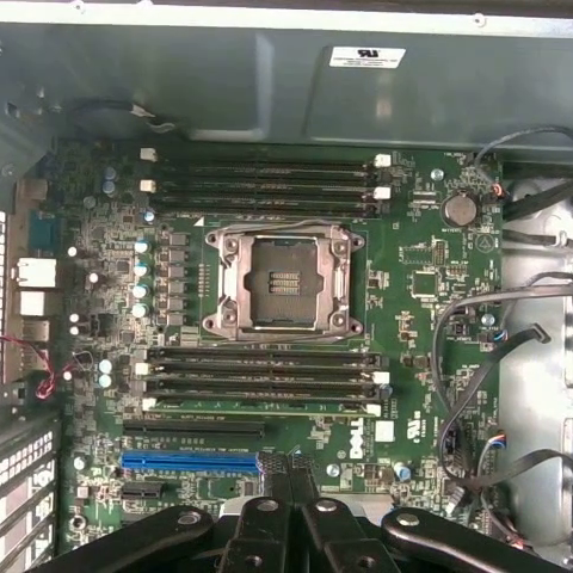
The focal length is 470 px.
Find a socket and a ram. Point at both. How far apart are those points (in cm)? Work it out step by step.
Socket: pixel (284, 282), depth ≈ 30.8 cm
Ram: pixel (265, 407), depth ≈ 30.8 cm
Offset in the image plane ≈ 8.3 cm
Depth offset = 30.8 − 30.8 = 0.0 cm
Distance = √(offset in the image plane² + depth offset²) = √(8.3² + 0.0²) = 8.3 cm
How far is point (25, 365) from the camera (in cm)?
29.3
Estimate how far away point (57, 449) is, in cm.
30.4
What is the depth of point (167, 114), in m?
0.275
